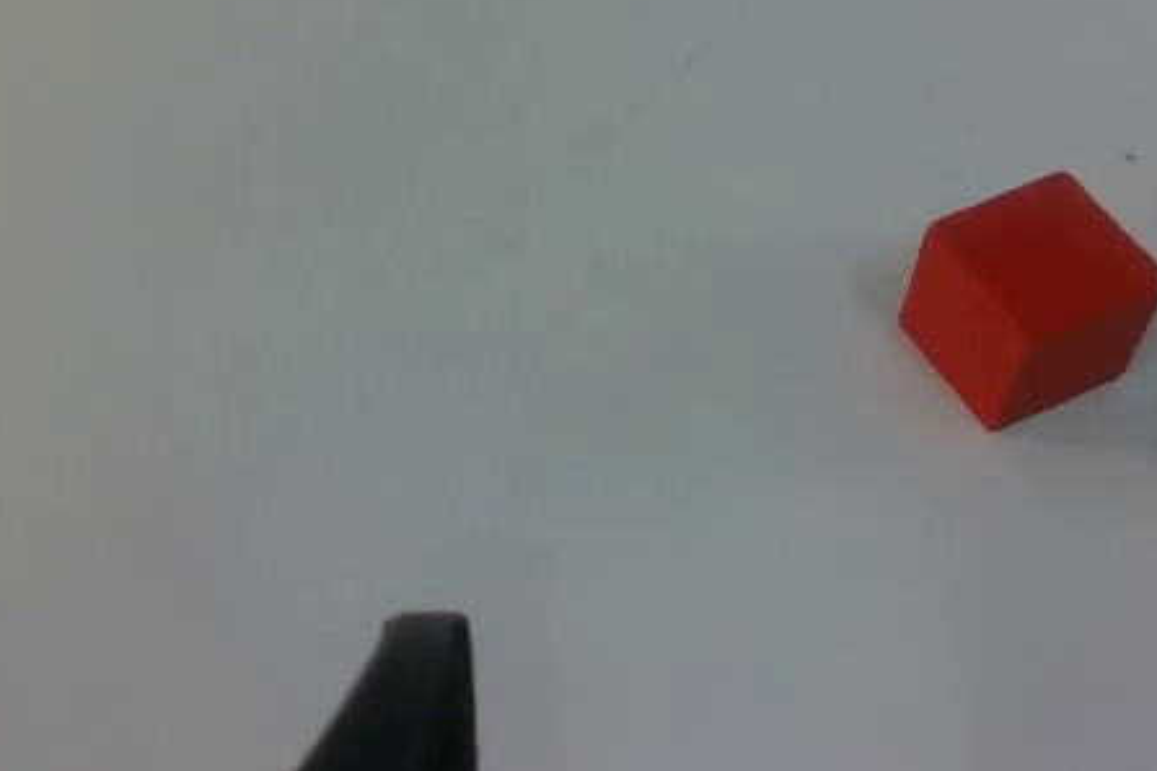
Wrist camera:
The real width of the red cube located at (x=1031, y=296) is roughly 6.6 cm.
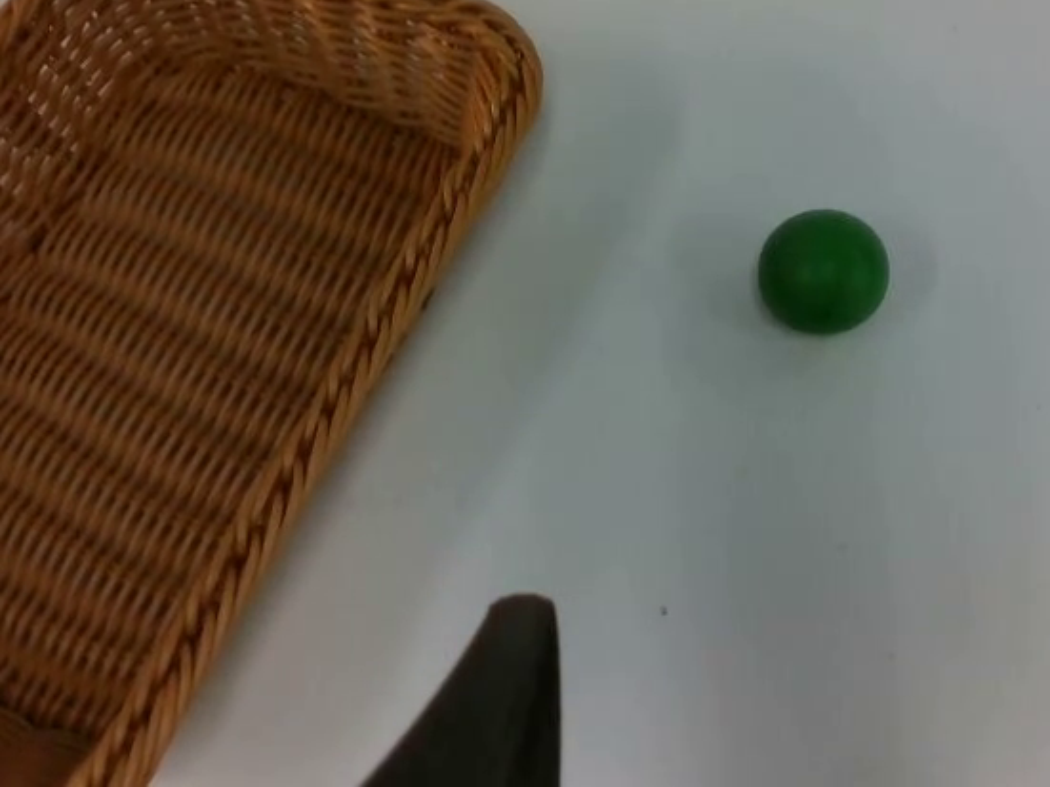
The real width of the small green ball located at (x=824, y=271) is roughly 4.3 cm.
